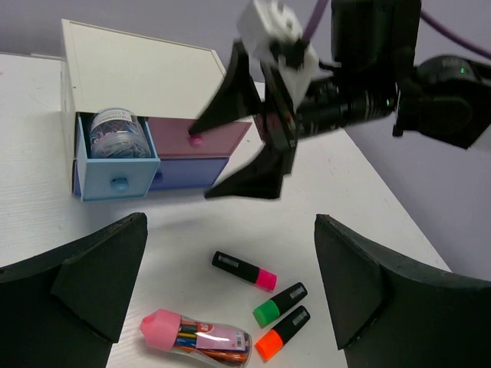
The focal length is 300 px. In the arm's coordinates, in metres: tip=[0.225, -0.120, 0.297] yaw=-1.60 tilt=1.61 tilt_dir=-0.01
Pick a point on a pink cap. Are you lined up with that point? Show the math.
Pink cap: at (159, 327)
Going straight down, the gripper lands at: (125, 350)
Gap right in the image ≈ 0.026 m
Gap up in the image ≈ 0.019 m
Image right, in the arm's axes = (cos(yaw), sin(yaw)) = (cos(-1.60), sin(-1.60)) = (-0.029, -1.000)
Image up, in the arm's axes = (-sin(yaw), cos(yaw)) = (1.000, -0.029)
Move = gap right × image right + gap up × image up = 0.026 × (-0.029, -1.000) + 0.019 × (1.000, -0.029) = (0.018, -0.027) m
Target = tip + move = (0.225, -0.120) + (0.018, -0.027) = (0.243, -0.147) m
Length of the move = √(0.018² + (-0.027)²) = 0.032 m
Lined up (within 0.02 m)? 0.032 ≥ 0.02, so no
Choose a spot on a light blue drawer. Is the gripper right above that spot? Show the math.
Light blue drawer: at (106, 178)
Going straight down, the gripper lands at: (125, 350)
Gap right in the image ≈ -0.076 m
Gap up in the image ≈ 0.132 m
Image right, in the arm's axes = (cos(yaw), sin(yaw)) = (cos(-1.60), sin(-1.60)) = (-0.029, -1.000)
Image up, in the arm's axes = (-sin(yaw), cos(yaw)) = (1.000, -0.029)
Move = gap right × image right + gap up × image up = -0.076 × (-0.029, -1.000) + 0.132 × (1.000, -0.029) = (0.134, 0.072) m
Target = tip + move = (0.225, -0.120) + (0.134, 0.072) = (0.359, -0.048) m
Length of the move = √(0.134² + 0.072²) = 0.152 m
Lined up (within 0.02 m)? 0.152 ≥ 0.02, so no
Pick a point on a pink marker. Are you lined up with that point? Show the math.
Pink marker: at (249, 272)
Going straight down, the gripper lands at: (125, 350)
Gap right in the image ≈ 0.153 m
Gap up in the image ≈ 0.121 m
Image right, in the arm's axes = (cos(yaw), sin(yaw)) = (cos(-1.60), sin(-1.60)) = (-0.029, -1.000)
Image up, in the arm's axes = (-sin(yaw), cos(yaw)) = (1.000, -0.029)
Move = gap right × image right + gap up × image up = 0.153 × (-0.029, -1.000) + 0.121 × (1.000, -0.029) = (0.117, -0.157) m
Target = tip + move = (0.225, -0.120) + (0.117, -0.157) = (0.342, -0.277) m
Length of the move = √(0.117² + (-0.157)²) = 0.196 m
Lined up (within 0.02 m)? 0.196 ≥ 0.02, so no
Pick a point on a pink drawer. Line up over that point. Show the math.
Pink drawer: at (167, 130)
Going straight down, the gripper lands at: (125, 350)
Gap right in the image ≈ -0.028 m, after correcting for the viewing angle (in raw pixels, the point is right of the landing spot)
Gap up in the image ≈ 0.224 m
Image right, in the arm's axes = (cos(yaw), sin(yaw)) = (cos(-1.60), sin(-1.60)) = (-0.029, -1.000)
Image up, in the arm's axes = (-sin(yaw), cos(yaw)) = (1.000, -0.029)
Move = gap right × image right + gap up × image up = -0.028 × (-0.029, -1.000) + 0.224 × (1.000, -0.029) = (0.225, 0.022) m
Target = tip + move = (0.225, -0.120) + (0.225, 0.022) = (0.450, -0.098) m
Length of the move = √(0.225² + 0.022²) = 0.226 m
Already lined up (within 0.02 m)? 0.226 ≥ 0.02, so no
